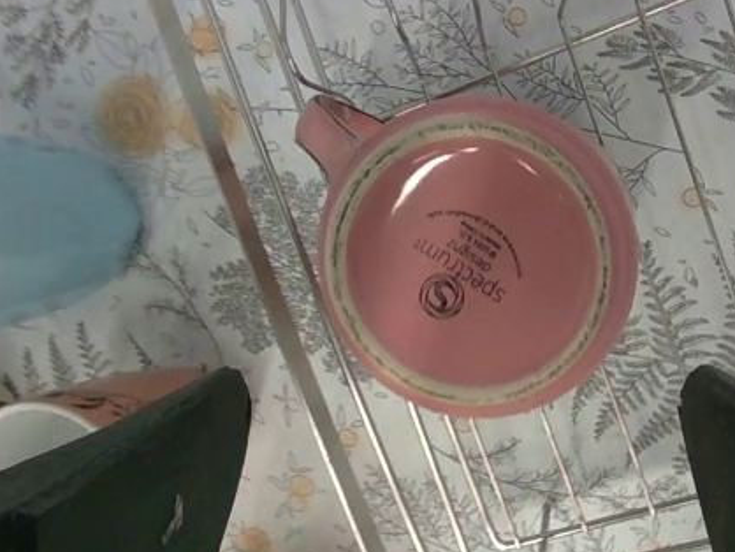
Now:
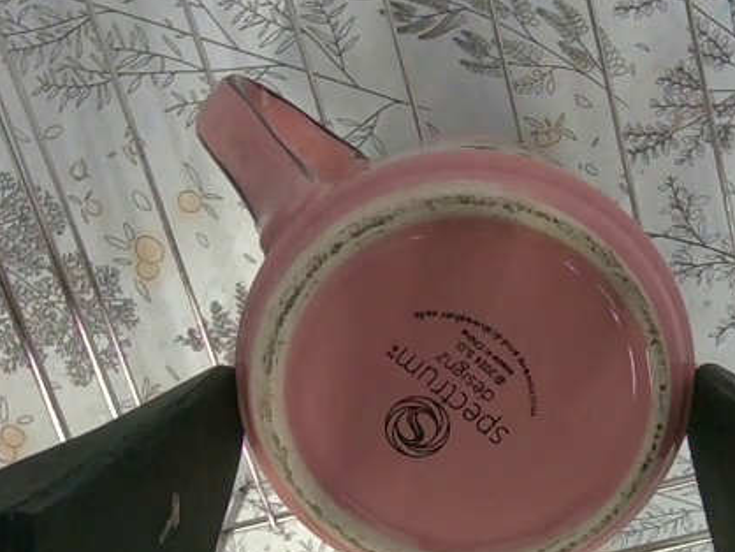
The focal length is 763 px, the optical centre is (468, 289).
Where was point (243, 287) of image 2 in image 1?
hidden
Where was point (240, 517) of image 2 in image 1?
[531, 506]
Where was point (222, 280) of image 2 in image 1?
hidden
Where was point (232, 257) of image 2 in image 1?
hidden
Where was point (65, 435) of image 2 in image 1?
[390, 435]
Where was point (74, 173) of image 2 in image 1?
hidden
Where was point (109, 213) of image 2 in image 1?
hidden
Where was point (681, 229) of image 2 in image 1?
out of view
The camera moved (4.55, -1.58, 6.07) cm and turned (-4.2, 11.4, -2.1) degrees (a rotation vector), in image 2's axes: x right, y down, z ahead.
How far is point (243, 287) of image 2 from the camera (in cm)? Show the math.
Match in image 1: hidden, so can't triangulate
Depth ≈ 28.1 cm
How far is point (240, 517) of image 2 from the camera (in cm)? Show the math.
Match in image 1: (531, 506)
Lens distortion: small
With the camera's turn undone = (531, 506) rotated by (4.2, -11.4, 2.1) degrees = (372, 447)
Parallax in x = 372 − 240 = 132 px
Pixels from centre = 372 − 468 = -96 px
Depth = (focal length × move right − pixels from centre × move ahead) ÷ parallax = (763 × 4.55 − (-96) × 6.07) ÷ 132 = (3471.65 − (-582.72)) ÷ 132 = 4054.37 ÷ 132 = 30.7 cm
